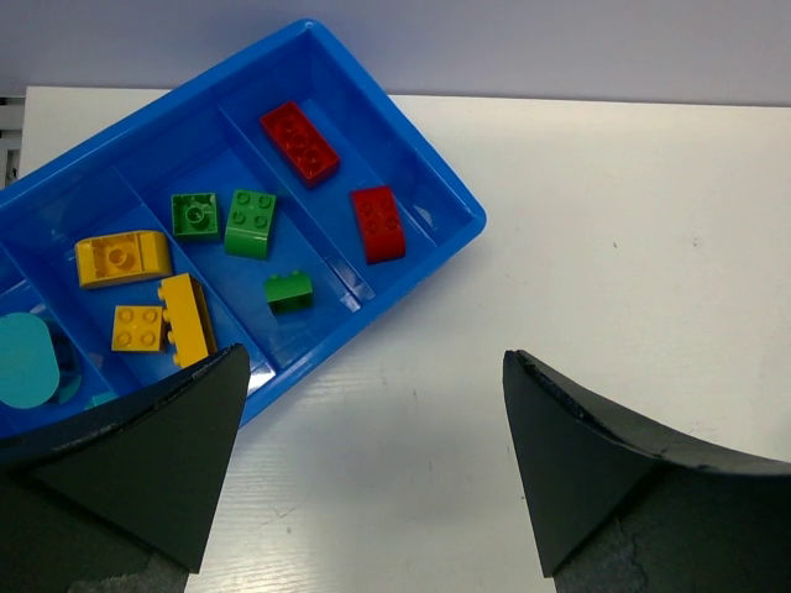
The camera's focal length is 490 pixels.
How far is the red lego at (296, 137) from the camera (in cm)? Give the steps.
Real size ~ 6.9 cm
Edge pixels: (274, 108), (327, 177)
Size in the image = sqrt((327 - 274)**2 + (177 - 108)**2) = 87 px
Depth = focal length * real size / size in the image = 490 * 6.9 / 87 = 38.9 cm
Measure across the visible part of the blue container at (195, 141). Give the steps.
Real size ~ 19.9 cm
Edge pixels: (121, 121), (282, 391)
Size in the image = sqrt((282 - 121)**2 + (391 - 121)**2) = 314 px
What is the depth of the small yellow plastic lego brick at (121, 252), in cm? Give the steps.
Real size ~ 3.5 cm
Edge pixels: (119, 234), (126, 282)
Size in the image = sqrt((126 - 119)**2 + (282 - 234)**2) = 49 px
Depth = focal length * real size / size in the image = 490 * 3.5 / 49 = 35.0 cm
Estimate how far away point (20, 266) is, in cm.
29.8
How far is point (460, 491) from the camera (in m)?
0.367
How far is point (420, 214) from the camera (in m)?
0.389
